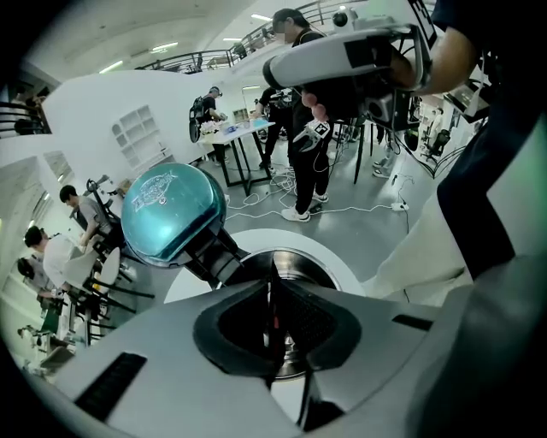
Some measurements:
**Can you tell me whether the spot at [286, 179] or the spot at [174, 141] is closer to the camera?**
Going with the spot at [286, 179].

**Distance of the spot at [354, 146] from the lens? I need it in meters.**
It's 2.33 m away.

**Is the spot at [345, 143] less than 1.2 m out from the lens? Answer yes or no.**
no

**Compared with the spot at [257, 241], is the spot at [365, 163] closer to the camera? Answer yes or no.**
no

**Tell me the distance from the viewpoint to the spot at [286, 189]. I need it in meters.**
Approximately 1.77 m.

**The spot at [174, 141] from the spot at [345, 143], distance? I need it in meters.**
Looks like 4.38 m.

